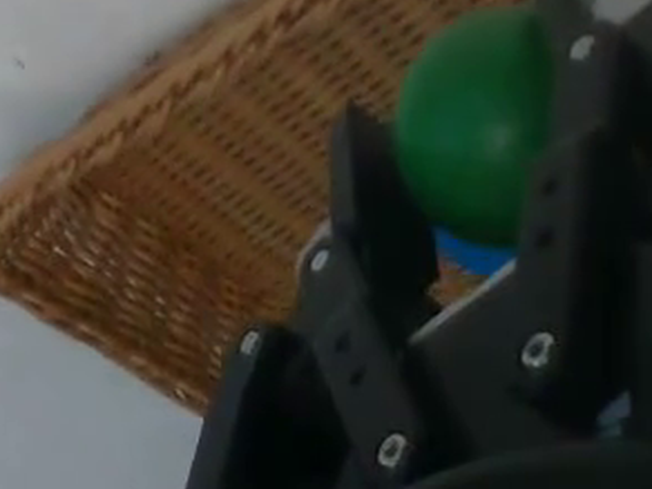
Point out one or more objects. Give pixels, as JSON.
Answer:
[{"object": "round ball", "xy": [474, 121]}]

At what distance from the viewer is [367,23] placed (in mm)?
464

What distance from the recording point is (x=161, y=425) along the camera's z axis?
679 millimetres

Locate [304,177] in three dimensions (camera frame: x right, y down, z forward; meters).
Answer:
(-0.008, -0.026, 0.519)

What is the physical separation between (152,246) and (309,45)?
0.386 feet

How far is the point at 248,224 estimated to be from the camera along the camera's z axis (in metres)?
0.540

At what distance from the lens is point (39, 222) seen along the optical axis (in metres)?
0.508

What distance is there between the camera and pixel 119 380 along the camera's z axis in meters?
0.655

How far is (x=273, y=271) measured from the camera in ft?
1.840

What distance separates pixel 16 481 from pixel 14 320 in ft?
0.467

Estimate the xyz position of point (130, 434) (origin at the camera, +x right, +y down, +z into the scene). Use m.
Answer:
(-0.099, 0.097, 0.689)

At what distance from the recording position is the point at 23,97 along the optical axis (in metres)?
0.522

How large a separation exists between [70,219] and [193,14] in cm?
9.5

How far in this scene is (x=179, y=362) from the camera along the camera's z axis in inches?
21.50

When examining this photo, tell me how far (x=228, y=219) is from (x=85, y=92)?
75 mm
